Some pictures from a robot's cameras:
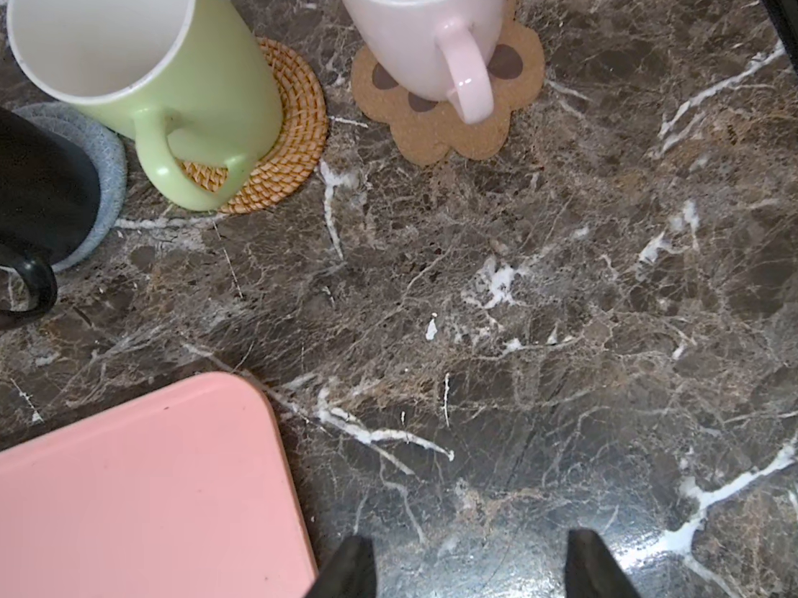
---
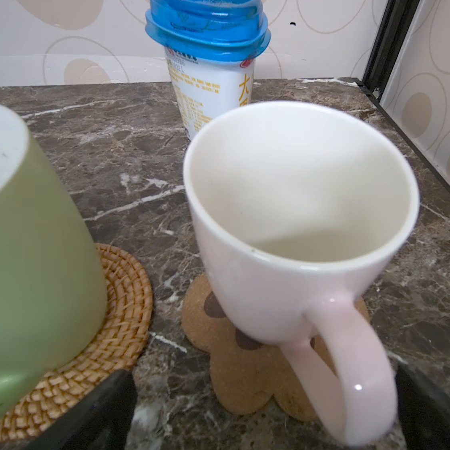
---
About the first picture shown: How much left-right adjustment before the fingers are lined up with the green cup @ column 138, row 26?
Estimate: 17.1 cm to the left.
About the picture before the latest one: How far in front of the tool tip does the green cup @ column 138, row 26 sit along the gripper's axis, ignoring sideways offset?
21.2 cm ahead.
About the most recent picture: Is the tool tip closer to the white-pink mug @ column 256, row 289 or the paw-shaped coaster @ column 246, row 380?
That's the white-pink mug.
